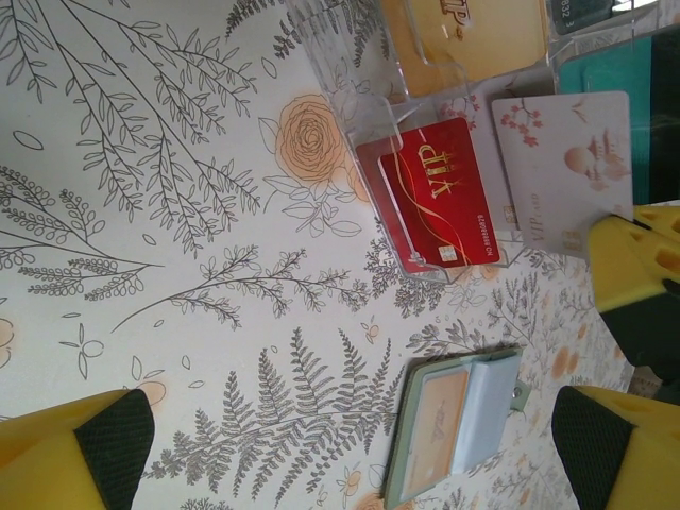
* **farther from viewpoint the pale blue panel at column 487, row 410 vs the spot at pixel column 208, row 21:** The pale blue panel at column 487, row 410
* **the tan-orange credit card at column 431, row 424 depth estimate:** 29.3 cm
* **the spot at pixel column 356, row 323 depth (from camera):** 23.5 cm
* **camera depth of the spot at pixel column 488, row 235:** 21.5 cm
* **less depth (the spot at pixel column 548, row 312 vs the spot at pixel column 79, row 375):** The spot at pixel column 79, row 375
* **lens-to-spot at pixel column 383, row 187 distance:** 21.3 cm
